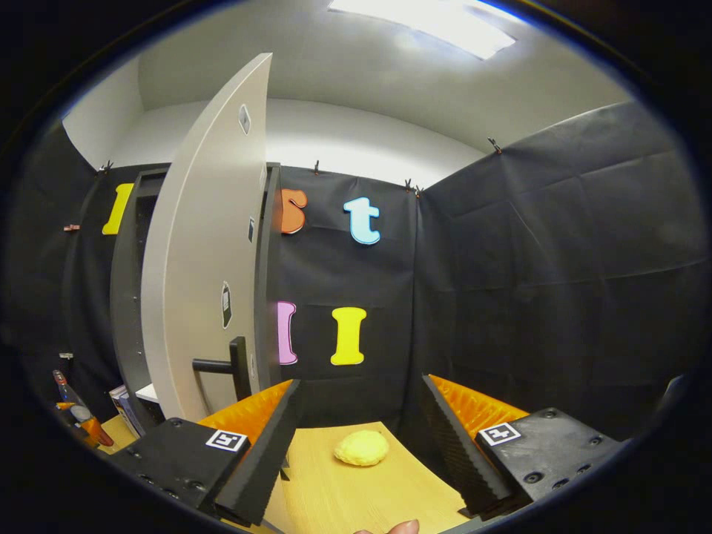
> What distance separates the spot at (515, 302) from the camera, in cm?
About 66.8 centimeters from the camera.
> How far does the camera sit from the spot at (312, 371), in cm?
I'd estimate 100.5 centimeters.
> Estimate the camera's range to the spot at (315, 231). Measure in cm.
Approximately 114.7 centimeters.
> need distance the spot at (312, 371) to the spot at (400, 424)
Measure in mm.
It's about 655 millimeters.
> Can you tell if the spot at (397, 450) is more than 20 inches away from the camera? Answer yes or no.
yes
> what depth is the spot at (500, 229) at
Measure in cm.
Somewhere near 77.5 centimeters.
